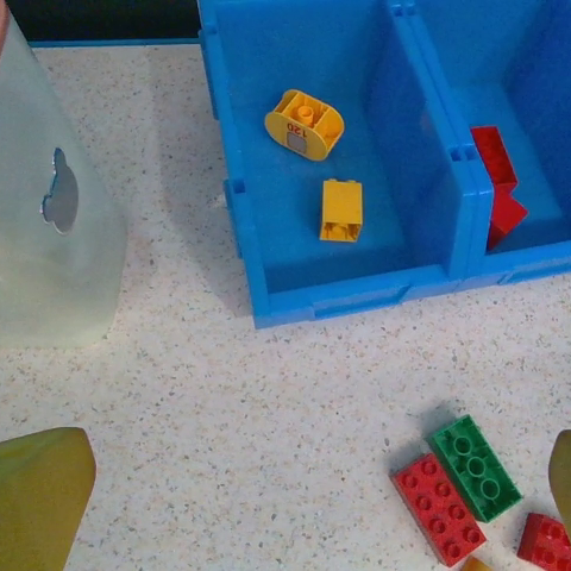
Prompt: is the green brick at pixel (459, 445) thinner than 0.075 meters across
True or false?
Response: true

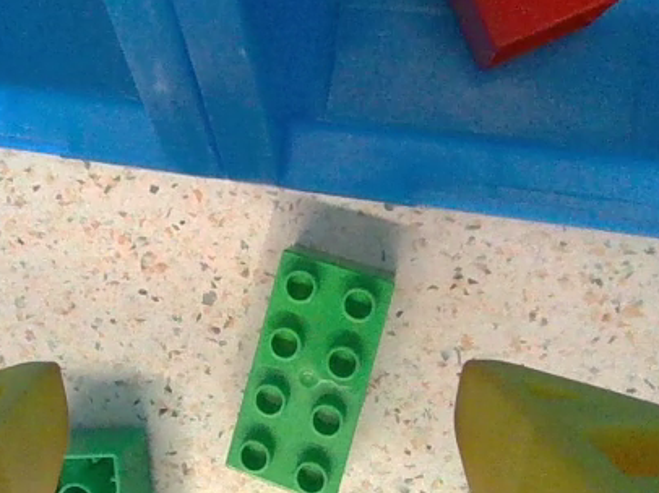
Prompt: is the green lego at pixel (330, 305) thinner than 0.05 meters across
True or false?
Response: true

